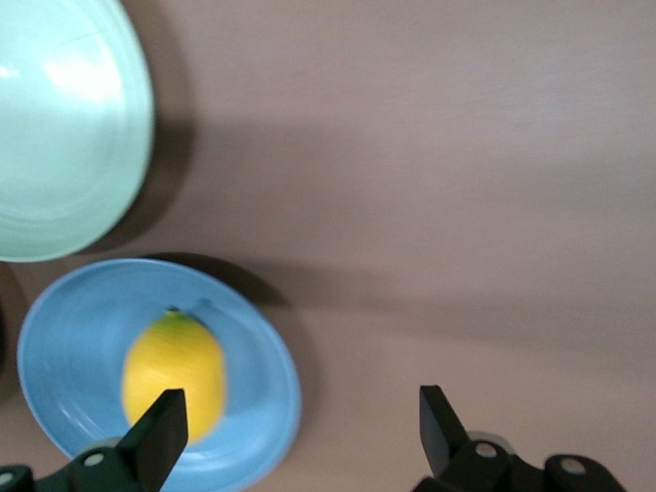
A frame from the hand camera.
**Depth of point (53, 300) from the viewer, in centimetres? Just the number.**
26.5

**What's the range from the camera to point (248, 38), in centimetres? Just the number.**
23.0

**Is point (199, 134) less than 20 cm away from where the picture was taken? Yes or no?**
No.

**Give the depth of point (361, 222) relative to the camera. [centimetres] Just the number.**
25.8

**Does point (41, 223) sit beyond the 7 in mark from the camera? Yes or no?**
Yes.

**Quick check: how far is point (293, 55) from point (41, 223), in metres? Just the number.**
0.195

